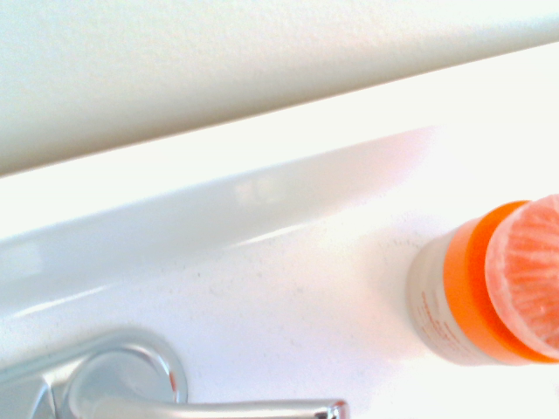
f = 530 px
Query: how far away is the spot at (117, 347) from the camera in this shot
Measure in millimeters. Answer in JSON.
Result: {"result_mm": 388}
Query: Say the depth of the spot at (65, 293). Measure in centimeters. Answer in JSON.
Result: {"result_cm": 39.5}
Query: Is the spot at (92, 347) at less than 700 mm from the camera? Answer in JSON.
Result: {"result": true}
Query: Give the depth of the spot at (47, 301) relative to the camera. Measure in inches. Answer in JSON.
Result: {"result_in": 15.4}
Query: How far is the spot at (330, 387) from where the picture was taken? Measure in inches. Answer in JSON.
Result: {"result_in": 15.5}
